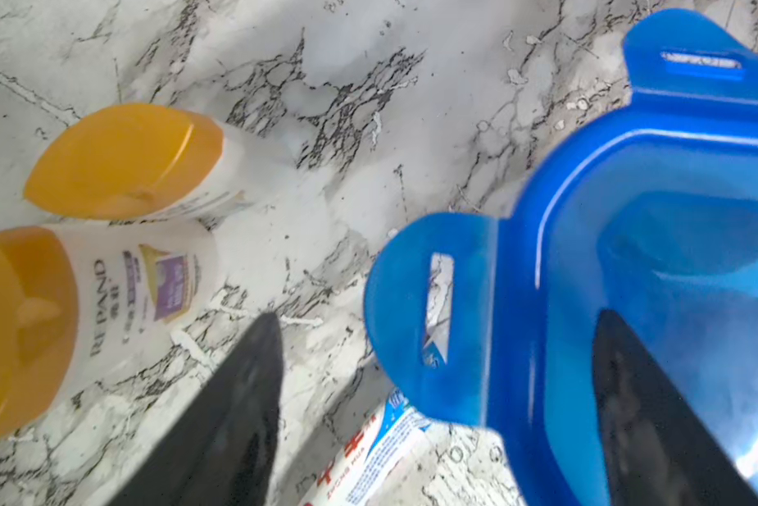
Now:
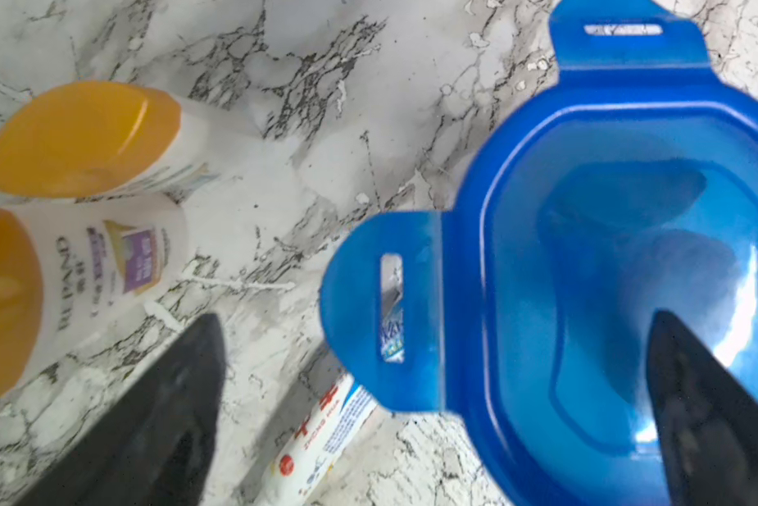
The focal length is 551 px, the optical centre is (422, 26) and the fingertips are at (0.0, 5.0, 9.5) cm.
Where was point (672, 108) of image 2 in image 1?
[748, 145]
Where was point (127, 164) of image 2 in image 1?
[169, 188]
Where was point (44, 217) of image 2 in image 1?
[82, 238]
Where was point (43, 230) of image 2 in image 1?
[81, 251]
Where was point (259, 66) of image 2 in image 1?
[296, 95]
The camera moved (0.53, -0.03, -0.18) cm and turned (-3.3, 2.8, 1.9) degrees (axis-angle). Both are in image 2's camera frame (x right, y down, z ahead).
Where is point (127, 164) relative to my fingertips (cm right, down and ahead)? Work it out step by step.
Match in image 1: (169, 188)
Lens distortion: small
Corrected for the turn = (169, 188) rotated by (3.3, -2.8, -1.9) degrees = (145, 166)
Parallax in x = 145 - 127 = 18 px
Pixels from centre = 145 - 422 = -277 px
Depth = (focal length * move right - pixels from centre * move ahead) / parallax = (551 * 0.53 - (-277) * (-0.18)) / 18 = (292.03 - 49.86) / 18 = 242.17 / 18 = 13.5 cm
Right of the camera ~ -7.3 cm
Down from the camera ~ 3.1 cm
From the fingertips = (right, down, depth) - fingertips = (-7.3, 3.1, 13.5) - (0.0, 5.0, 9.5) = (-7.3, -1.9, 4.0) cm
Would the fingertips close on that exact spot? no
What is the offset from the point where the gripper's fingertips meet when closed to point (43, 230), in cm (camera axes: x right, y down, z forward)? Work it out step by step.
Match in image 1: (81, 251)
Lens distortion: small
Corrected for the turn = (81, 251) rotated by (3.3, -2.8, -1.9) degrees = (58, 233)
Parallax in x = 58 - 43 = 15 px
Pixels from centre = 58 - 422 = -364 px
Depth = (focal length * move right - pixels from centre * move ahead) / parallax = (551 * 0.53 - (-364) * (-0.18)) / 15 = (292.03 - 65.52) / 15 = 226.51 / 15 = 15.1 cm
Right of the camera ~ -10.5 cm
Down from the camera ~ 5.2 cm
From the fingertips = (right, down, depth) - fingertips = (-10.5, 5.2, 15.1) - (0.0, 5.0, 9.5) = (-10.5, 0.2, 5.6) cm
Would the fingertips close on that exact spot? no
